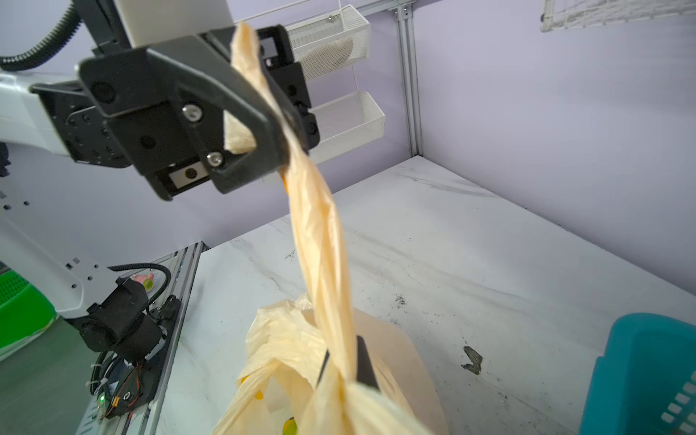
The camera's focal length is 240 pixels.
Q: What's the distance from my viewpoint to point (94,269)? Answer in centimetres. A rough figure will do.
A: Approx. 37 cm.
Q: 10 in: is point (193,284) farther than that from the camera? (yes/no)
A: Yes.
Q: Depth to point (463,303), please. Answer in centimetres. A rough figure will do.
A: Approx. 37 cm.
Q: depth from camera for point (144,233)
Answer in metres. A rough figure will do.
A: Approx. 0.68 m.
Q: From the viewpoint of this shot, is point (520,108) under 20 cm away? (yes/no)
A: No.
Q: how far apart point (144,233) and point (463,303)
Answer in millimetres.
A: Approx. 801 mm.
